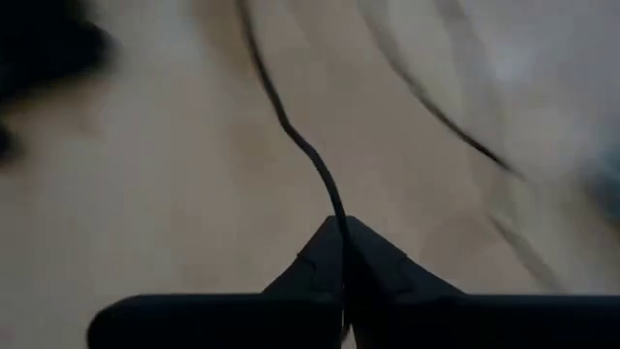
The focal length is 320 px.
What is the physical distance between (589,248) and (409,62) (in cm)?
15.8

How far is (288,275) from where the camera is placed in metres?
0.065

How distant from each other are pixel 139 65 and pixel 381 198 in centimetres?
22.2

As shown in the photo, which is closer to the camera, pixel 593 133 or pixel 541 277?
pixel 541 277

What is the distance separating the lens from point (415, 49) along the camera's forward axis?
0.781ft

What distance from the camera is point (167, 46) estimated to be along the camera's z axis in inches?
10.45

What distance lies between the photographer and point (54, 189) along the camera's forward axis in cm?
20.8

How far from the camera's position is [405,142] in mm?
201

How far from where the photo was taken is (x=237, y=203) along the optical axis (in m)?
0.192

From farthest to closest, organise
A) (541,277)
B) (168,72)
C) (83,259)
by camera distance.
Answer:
(168,72)
(83,259)
(541,277)

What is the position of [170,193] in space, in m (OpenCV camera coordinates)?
(-0.090, 0.011, 0.199)

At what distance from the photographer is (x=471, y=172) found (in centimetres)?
18.8

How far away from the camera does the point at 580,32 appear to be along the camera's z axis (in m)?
0.232

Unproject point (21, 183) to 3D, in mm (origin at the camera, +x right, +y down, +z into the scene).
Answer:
(-199, 5, 213)

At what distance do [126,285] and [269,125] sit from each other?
0.129m

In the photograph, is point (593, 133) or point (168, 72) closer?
point (593, 133)

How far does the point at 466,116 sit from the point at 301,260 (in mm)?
179

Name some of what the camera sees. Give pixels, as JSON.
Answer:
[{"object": "thin wire", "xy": [338, 215]}]
